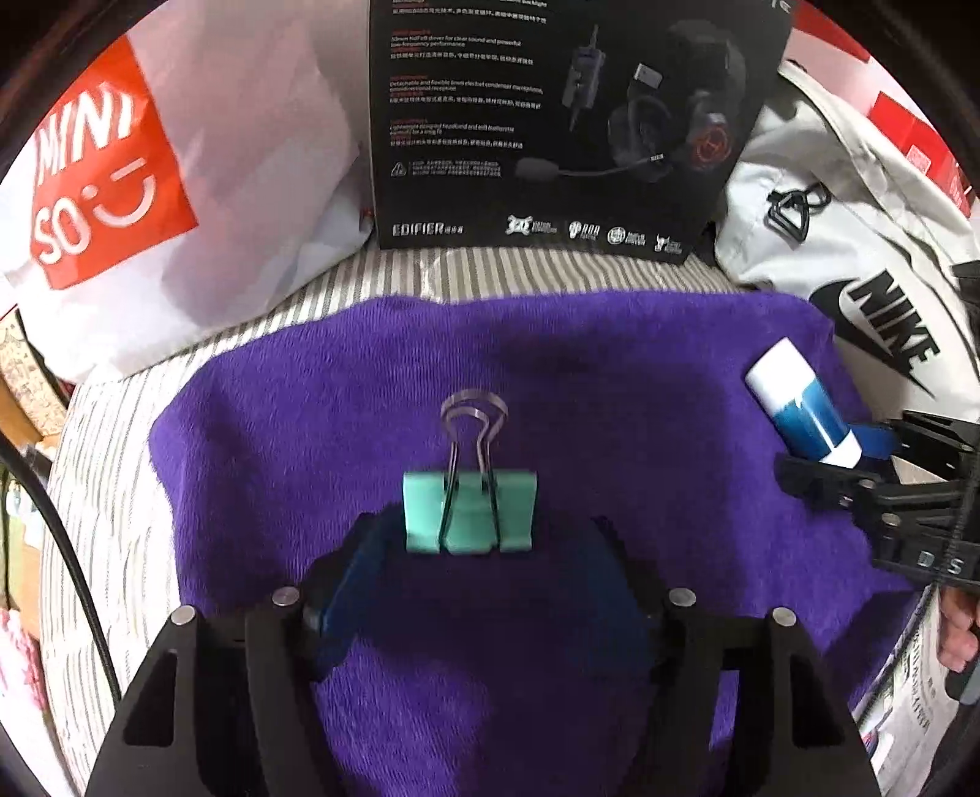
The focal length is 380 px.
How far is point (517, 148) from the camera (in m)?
0.149
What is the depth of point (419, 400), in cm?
13.9
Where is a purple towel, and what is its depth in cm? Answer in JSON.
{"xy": [467, 687], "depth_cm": 9.9}
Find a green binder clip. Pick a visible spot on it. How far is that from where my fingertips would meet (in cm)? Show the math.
Where the fingertips would meet: at (483, 523), depth ≈ 13.1 cm
Green binder clip: at (457, 513), depth ≈ 11.4 cm
Ahead = object depth - fingertip depth = 11.4 - 13.1 = -1.7 cm
Right of the fingertips ≈ -0.8 cm
Down from the fingertips ≈ -0.8 cm
Distance = √(ahead² + right² + down²) = √((-1.7)² + (-0.8)² + (-0.8)²) = 2.0 cm
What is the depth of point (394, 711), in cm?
9.2
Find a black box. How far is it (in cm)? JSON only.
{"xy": [597, 125], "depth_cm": 13.7}
